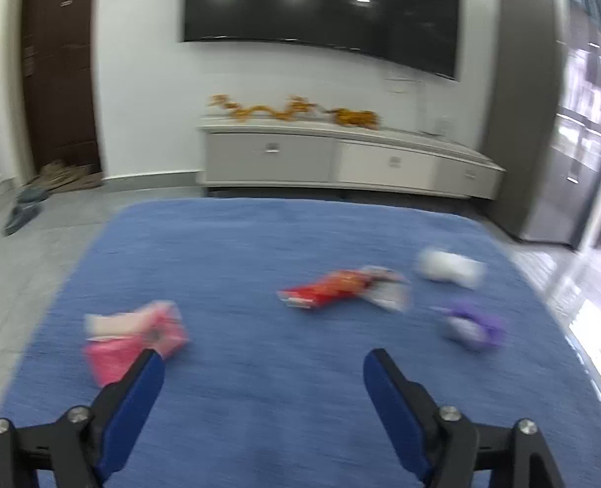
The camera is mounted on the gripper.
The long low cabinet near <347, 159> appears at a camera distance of 56.6 in.
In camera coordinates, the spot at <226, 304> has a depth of 10.3 in.
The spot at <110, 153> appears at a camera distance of 55.1 in.
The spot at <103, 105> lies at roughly 49.0 in from the camera.
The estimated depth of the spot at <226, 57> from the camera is 50.4 in.
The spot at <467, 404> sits 7.6 in from the camera.
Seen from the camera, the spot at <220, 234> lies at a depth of 13.9 in.
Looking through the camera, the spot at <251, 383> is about 7.8 in away.
